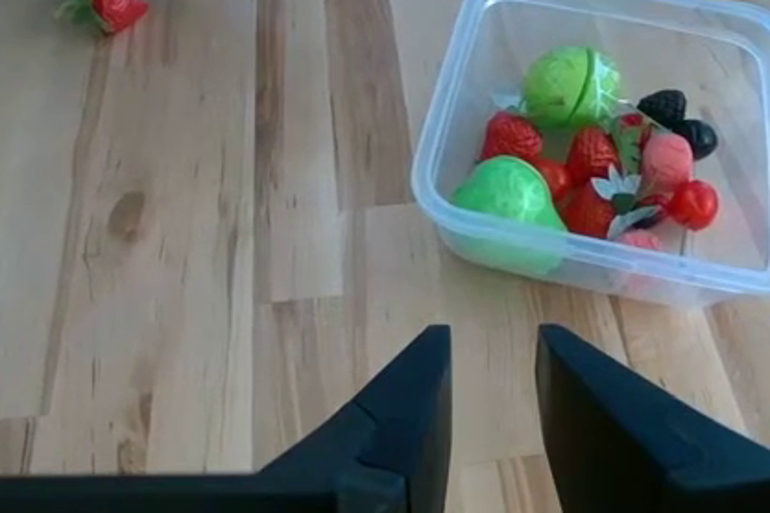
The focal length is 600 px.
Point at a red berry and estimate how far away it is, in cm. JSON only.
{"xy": [591, 159], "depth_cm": 30.6}
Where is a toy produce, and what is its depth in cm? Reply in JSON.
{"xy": [571, 80], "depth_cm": 31.4}
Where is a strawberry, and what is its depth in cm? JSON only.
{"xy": [120, 6], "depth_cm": 35.3}
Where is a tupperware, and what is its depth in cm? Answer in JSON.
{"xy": [538, 13], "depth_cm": 34.8}
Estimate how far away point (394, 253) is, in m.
0.303
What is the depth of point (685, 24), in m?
0.337
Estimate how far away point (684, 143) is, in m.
0.314
